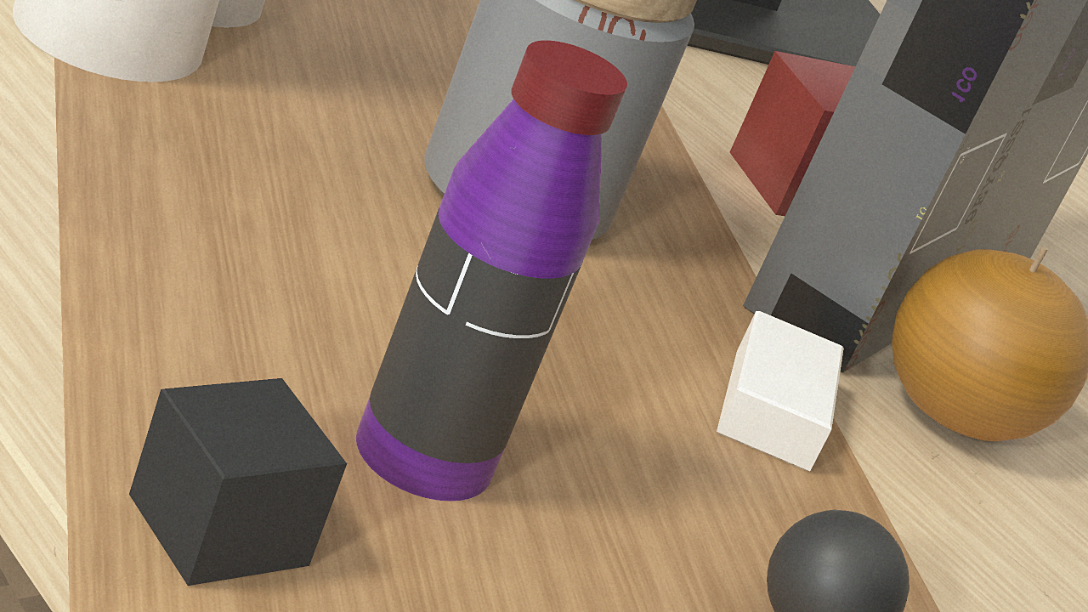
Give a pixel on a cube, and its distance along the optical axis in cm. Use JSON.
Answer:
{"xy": [235, 479], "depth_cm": 50.7}

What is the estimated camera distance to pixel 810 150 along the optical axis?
2.760ft

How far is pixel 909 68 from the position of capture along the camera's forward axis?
0.71 meters

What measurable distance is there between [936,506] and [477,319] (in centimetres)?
21.8

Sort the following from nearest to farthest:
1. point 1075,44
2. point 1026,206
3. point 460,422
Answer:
point 460,422 → point 1075,44 → point 1026,206

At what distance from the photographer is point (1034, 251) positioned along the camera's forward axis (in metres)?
0.91

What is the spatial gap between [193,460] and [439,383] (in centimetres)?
8.6

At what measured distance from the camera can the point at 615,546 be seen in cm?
60.5

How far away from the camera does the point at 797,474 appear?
67.8 cm

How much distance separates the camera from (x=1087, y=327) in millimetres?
723

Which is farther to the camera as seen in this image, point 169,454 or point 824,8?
point 824,8

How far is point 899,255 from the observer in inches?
28.59

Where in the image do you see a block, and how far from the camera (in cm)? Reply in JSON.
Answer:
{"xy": [782, 391], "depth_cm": 68.1}

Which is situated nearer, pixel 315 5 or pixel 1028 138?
pixel 1028 138

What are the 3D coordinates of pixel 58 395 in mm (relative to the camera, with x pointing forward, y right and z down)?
(573, -143, 26)

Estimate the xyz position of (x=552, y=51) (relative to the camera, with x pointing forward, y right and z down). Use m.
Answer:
(0.548, 0.003, -0.072)

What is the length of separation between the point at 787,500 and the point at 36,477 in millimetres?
255

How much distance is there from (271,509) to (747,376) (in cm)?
21.6

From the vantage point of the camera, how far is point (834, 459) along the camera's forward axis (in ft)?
2.28
